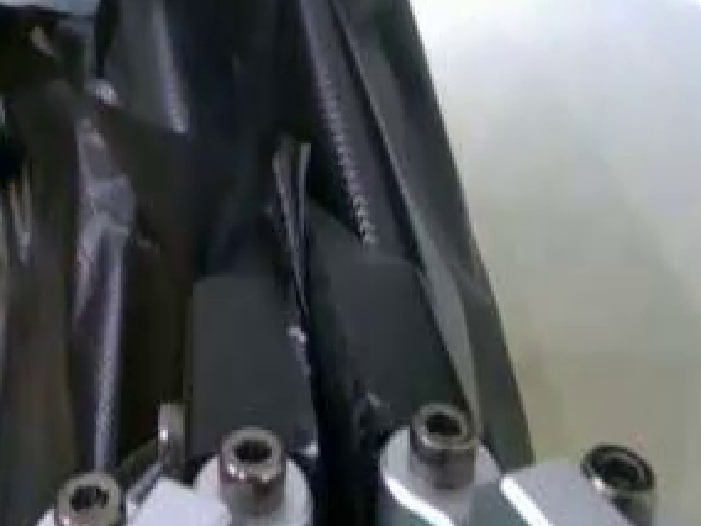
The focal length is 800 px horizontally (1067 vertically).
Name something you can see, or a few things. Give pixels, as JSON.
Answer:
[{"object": "garbage bag", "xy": [164, 8]}]

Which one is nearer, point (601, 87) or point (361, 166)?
point (361, 166)

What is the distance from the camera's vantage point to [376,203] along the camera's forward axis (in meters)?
0.13

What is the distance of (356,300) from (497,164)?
0.21 m

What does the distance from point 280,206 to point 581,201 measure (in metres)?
0.22

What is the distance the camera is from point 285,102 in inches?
5.30

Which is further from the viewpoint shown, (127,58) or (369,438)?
(127,58)

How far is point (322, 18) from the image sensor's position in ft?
0.44

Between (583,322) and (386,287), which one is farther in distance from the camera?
(583,322)

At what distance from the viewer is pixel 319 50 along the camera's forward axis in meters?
0.13

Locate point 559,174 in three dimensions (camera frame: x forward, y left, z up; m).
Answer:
(0.323, -0.077, 0.026)

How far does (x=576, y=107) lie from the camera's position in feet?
1.01

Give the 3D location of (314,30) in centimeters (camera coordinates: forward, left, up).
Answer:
(13.4, 0.6, 2.9)

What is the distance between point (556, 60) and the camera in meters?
0.30

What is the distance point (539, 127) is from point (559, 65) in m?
0.02

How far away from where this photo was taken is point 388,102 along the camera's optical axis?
0.467 feet

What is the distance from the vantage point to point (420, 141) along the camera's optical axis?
143 millimetres

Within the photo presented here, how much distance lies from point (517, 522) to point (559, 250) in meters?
0.27
